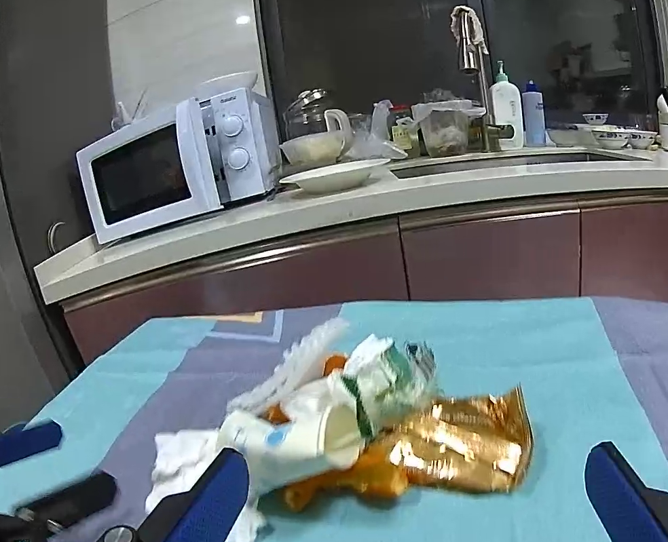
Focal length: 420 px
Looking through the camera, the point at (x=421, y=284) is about 71.7 centimetres away.
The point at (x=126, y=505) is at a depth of 24.0 centimetres.
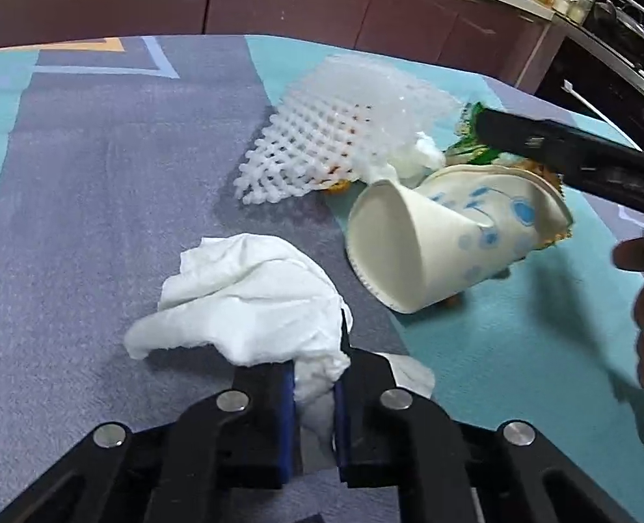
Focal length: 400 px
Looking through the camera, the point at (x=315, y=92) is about 19.4 centimetres away.
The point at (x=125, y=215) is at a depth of 15.8 centimetres.
